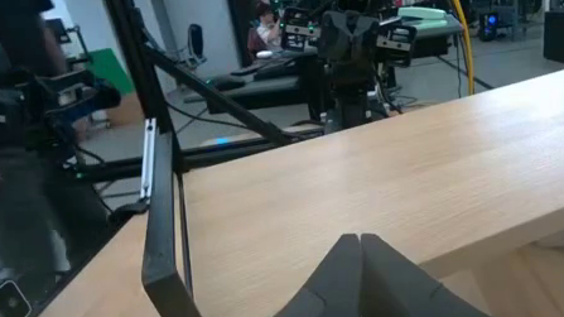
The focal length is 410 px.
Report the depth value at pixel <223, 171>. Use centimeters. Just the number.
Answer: 31.0
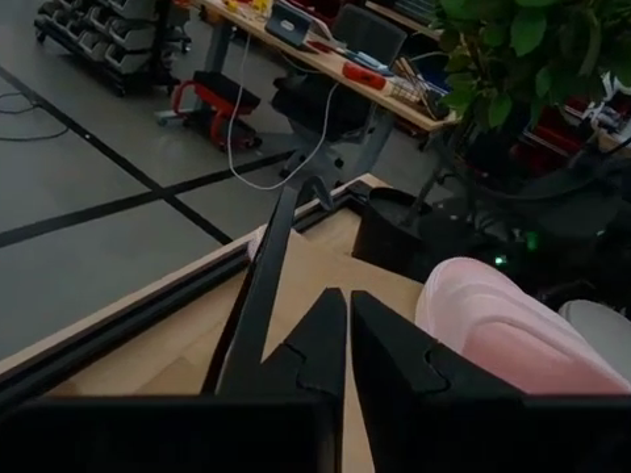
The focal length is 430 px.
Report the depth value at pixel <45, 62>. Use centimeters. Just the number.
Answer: 274.9
